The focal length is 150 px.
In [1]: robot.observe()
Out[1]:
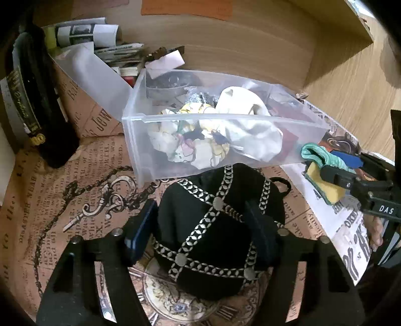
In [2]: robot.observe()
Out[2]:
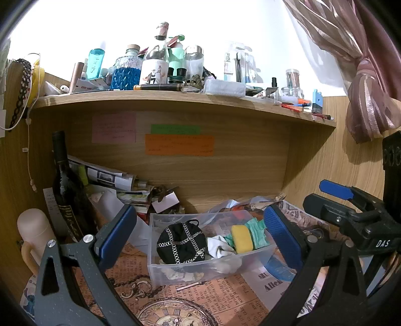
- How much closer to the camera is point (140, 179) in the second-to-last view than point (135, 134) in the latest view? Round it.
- 0.28 m
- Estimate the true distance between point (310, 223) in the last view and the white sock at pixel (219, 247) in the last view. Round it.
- 0.37 m
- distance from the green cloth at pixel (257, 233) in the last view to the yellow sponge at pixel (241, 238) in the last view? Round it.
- 0.05 m
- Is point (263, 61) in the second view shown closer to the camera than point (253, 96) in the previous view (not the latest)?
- No
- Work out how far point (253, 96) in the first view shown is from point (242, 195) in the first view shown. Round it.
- 0.11 m
